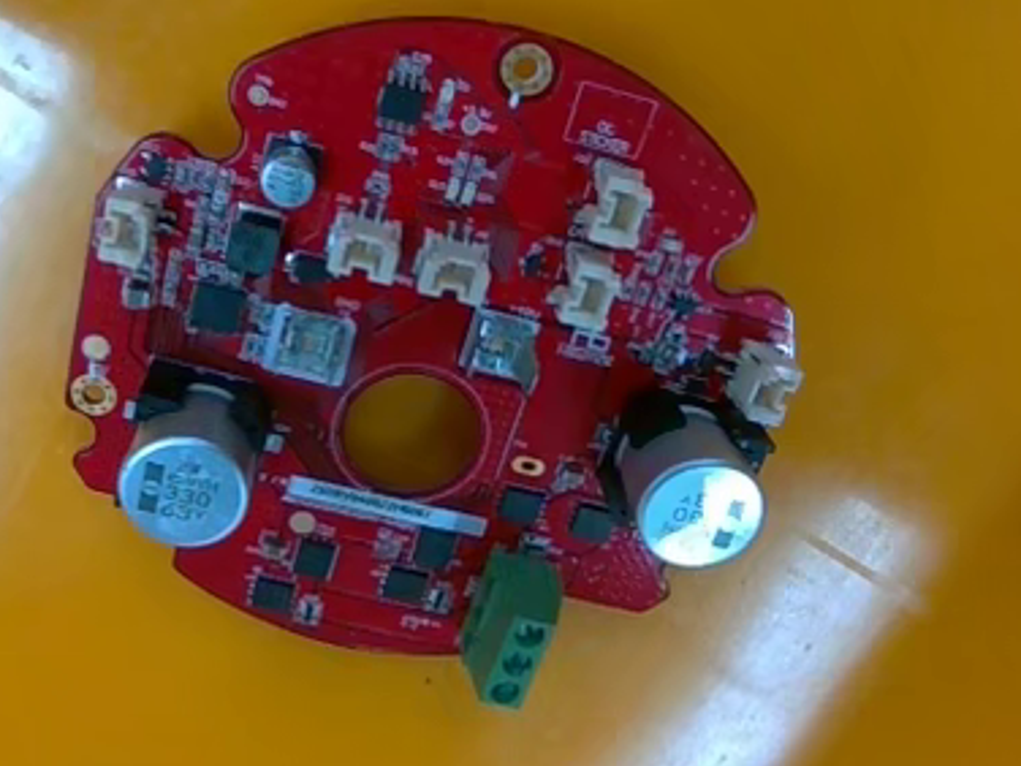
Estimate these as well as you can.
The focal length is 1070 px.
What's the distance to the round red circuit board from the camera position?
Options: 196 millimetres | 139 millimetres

139 millimetres

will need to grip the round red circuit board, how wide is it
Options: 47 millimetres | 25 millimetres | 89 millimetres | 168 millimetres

89 millimetres

